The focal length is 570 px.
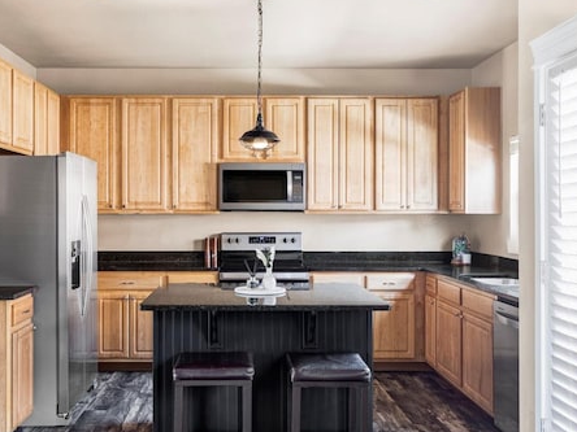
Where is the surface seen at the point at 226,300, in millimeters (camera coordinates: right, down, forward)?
(-335, 455, 3089)

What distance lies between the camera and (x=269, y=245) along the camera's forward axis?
5408 mm

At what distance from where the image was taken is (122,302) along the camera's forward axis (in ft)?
15.8

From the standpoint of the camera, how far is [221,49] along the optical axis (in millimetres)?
4748

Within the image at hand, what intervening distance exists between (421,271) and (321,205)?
103 centimetres

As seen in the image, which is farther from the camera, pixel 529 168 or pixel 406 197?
pixel 406 197

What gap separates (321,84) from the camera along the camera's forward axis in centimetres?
552

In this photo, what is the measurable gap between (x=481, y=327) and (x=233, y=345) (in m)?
1.72

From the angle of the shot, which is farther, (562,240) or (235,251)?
(235,251)

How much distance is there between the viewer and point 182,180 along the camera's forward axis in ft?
16.5

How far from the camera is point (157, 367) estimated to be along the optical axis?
3179mm

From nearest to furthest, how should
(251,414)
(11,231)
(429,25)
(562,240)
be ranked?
1. (562,240)
2. (251,414)
3. (11,231)
4. (429,25)

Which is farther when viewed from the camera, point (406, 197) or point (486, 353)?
point (406, 197)

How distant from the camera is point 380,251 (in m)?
5.61

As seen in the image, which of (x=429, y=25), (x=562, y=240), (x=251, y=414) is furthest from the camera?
(x=429, y=25)

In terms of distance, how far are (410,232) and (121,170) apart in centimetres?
277

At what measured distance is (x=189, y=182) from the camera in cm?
504

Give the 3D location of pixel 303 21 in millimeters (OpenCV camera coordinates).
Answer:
(103, -1373, 4020)

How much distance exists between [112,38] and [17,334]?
2.34 m

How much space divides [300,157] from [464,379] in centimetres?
222

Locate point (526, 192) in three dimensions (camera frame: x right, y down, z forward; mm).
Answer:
(1094, -110, 2742)

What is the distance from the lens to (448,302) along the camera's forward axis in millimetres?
4531

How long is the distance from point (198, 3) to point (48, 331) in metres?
2.32
